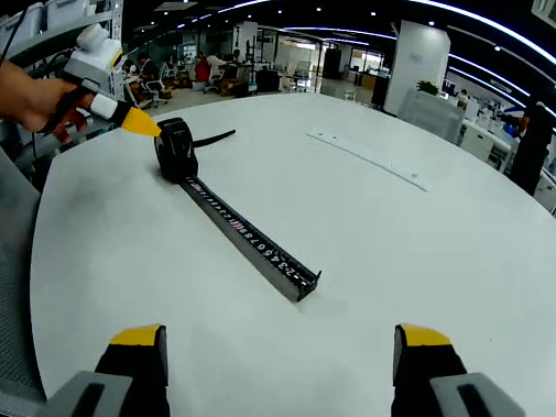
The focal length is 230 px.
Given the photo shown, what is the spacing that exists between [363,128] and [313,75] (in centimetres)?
577.9

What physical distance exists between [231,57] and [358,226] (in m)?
5.630

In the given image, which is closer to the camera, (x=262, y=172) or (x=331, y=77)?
(x=262, y=172)

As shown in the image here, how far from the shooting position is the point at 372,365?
13.7 cm

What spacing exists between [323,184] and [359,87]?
240.85 inches

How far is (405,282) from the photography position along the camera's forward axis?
0.204 m

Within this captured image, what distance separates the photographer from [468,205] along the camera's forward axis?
345 mm

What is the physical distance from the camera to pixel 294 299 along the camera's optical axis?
0.603ft

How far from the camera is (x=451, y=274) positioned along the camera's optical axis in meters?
0.211

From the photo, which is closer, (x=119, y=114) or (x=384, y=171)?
(x=119, y=114)

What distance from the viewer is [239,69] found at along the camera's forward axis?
4413 mm

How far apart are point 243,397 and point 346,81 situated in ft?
21.200

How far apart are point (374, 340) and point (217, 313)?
131 millimetres

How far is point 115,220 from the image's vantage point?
9.57 inches

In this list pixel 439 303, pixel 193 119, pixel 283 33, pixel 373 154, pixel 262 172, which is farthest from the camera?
pixel 283 33

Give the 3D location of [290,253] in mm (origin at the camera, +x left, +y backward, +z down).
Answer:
(-12, -227, 45)

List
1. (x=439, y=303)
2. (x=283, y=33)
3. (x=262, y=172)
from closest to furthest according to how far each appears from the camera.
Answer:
(x=439, y=303), (x=262, y=172), (x=283, y=33)

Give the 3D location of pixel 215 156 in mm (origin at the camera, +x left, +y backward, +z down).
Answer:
(109, -389, -91)

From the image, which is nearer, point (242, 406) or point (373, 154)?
point (242, 406)

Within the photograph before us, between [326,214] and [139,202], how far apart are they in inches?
9.73

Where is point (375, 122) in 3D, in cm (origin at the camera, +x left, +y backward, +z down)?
(-33.8, -72.2, -30.2)

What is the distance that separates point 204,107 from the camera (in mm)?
701

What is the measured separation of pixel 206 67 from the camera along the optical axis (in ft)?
13.620
